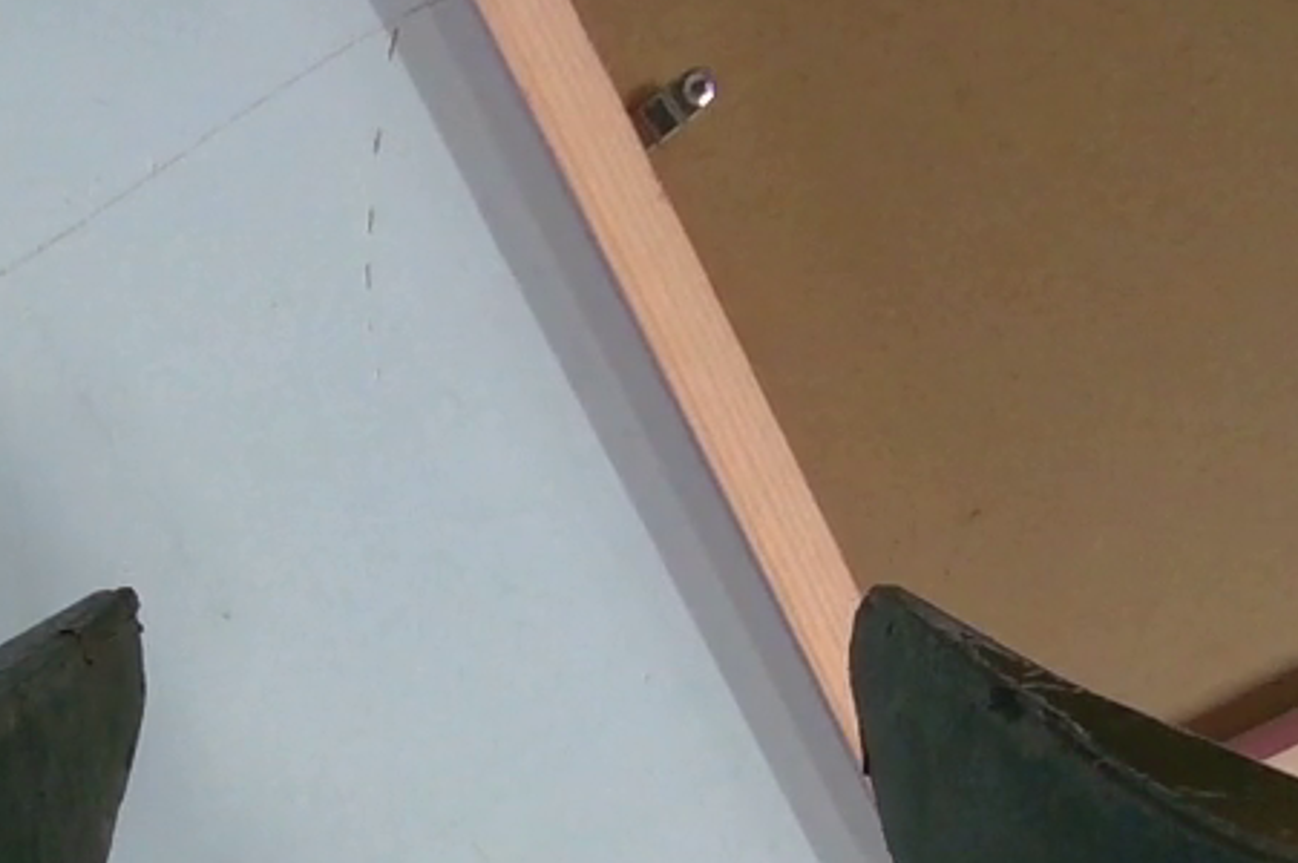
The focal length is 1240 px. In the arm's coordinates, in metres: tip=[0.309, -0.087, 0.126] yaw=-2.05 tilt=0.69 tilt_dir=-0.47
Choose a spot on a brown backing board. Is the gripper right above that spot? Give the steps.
Brown backing board: pixel (1187, 174)
Spot straight below the gripper: (500, 452)
Offset right in the picture: about 0.138 m
Offset up in the picture: about 0.058 m
Picture right, in the arm's axes = (cos(yaw), sin(yaw)) = (cos(-2.05), sin(-2.05)) = (-0.461, -0.887)
Picture up, in the arm's axes = (-sin(yaw), cos(yaw)) = (0.887, -0.461)
Move = offset right * picture right + offset up * picture up = 0.138 * (-0.461, -0.887) + 0.058 * (0.887, -0.461) = (-0.012, -0.149) m
Target = tip + move = (0.309, -0.087) + (-0.012, -0.149) = (0.297, -0.236) m
Distance to move = sqrt((-0.012)^2 + (-0.149)^2) = 0.149 m
Lined up (within 0.02 m)? 0.149 >= 0.02, so no
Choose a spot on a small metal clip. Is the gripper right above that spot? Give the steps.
Small metal clip: pixel (663, 113)
Spot straight below the gripper: (500, 452)
Offset right in the picture: about 0.032 m
Offset up in the picture: about 0.069 m
Picture right, in the arm's axes = (cos(yaw), sin(yaw)) = (cos(-2.05), sin(-2.05)) = (-0.461, -0.887)
Picture up, in the arm's axes = (-sin(yaw), cos(yaw)) = (0.887, -0.461)
Move = offset right * picture right + offset up * picture up = 0.032 * (-0.461, -0.887) + 0.069 * (0.887, -0.461) = (0.046, -0.060) m
Target = tip + move = (0.309, -0.087) + (0.046, -0.060) = (0.355, -0.147) m
Distance to move = sqrt(0.046^2 + (-0.060)^2) = 0.076 m
Lined up (within 0.02 m)? 0.076 >= 0.02, so no
